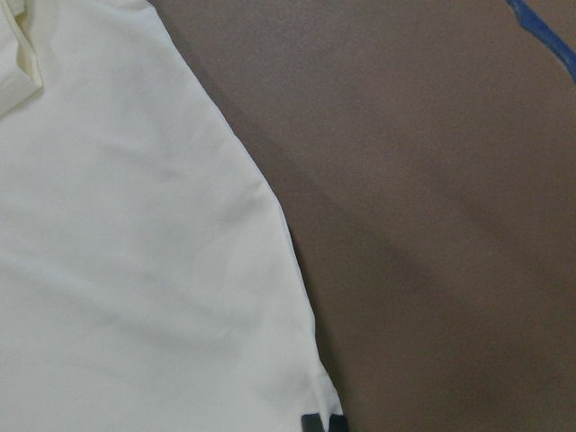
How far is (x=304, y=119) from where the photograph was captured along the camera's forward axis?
0.762ft

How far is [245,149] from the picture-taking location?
0.232 m

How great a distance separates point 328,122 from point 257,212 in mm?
63

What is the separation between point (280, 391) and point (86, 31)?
25.2 cm

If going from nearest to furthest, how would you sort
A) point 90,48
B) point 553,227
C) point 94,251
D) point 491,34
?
1. point 553,227
2. point 491,34
3. point 94,251
4. point 90,48

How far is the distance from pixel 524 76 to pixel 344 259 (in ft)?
0.430

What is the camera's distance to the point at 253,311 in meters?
0.217

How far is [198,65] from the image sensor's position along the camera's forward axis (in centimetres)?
25.3

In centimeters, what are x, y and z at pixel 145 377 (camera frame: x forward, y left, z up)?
(22.5, 7.8, -8.8)

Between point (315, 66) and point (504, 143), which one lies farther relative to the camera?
point (315, 66)

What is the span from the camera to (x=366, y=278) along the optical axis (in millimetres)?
211

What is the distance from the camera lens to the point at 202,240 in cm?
23.0

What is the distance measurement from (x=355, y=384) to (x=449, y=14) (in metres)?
0.200

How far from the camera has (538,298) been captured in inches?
7.59

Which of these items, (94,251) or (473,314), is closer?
(473,314)

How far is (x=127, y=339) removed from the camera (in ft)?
0.756

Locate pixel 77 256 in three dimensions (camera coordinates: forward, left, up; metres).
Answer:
(0.245, 0.125, -0.024)

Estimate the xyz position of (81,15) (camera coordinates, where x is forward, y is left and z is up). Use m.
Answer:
(0.273, 0.137, 0.131)

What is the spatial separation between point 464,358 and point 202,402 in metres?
0.132

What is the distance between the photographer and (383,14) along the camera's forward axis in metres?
0.233

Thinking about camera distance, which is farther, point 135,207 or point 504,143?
point 135,207

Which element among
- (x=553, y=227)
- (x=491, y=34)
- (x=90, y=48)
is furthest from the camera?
(x=90, y=48)

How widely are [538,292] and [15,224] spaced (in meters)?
0.295
